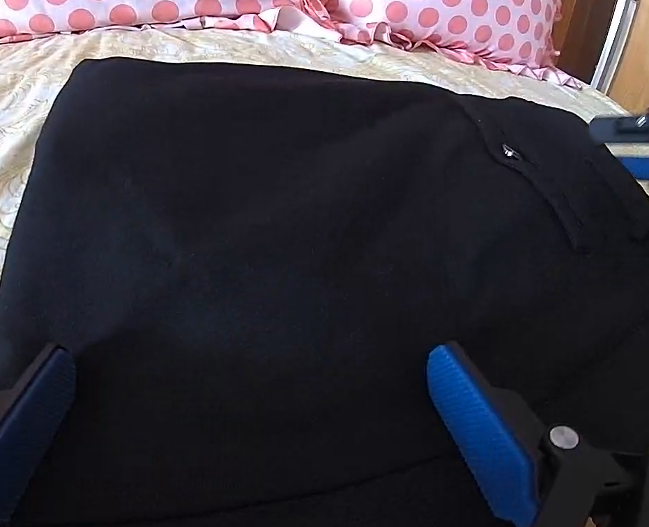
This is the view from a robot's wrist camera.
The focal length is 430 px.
Q: For this image, is the camera closer to the spot at pixel (510, 492) or not, when compared with the spot at pixel (252, 71)? True or false?
A: True
Q: farther from camera: the spot at pixel (128, 164) or the spot at pixel (67, 448)?
A: The spot at pixel (128, 164)
Q: the depth at the spot at pixel (180, 384) (metres)?
A: About 0.104 metres
Q: the spot at pixel (371, 408) vs the spot at pixel (56, 126), which is further away
A: The spot at pixel (56, 126)
Q: Not the pixel distance, the real one: how far is the spot at pixel (128, 164) from the spot at pixel (252, 71) (metres)?
A: About 0.091 metres
